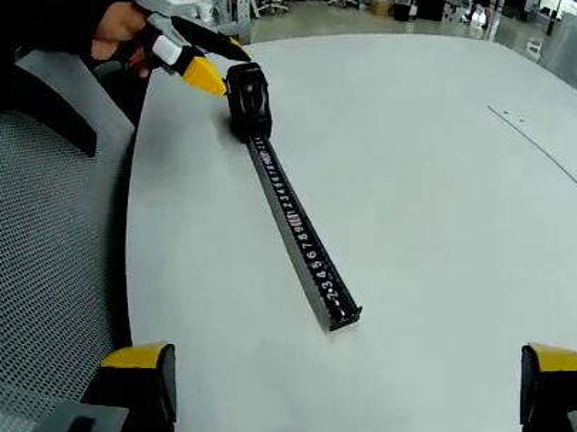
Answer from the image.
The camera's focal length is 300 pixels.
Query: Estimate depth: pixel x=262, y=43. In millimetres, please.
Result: 647 mm
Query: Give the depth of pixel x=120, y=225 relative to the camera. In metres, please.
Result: 0.326 m
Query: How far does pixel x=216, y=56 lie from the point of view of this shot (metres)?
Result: 0.605 m
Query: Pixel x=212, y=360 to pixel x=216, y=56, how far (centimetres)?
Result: 62.5 cm
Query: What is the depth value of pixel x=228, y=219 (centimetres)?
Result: 28.7 cm
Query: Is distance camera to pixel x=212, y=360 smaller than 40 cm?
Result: yes
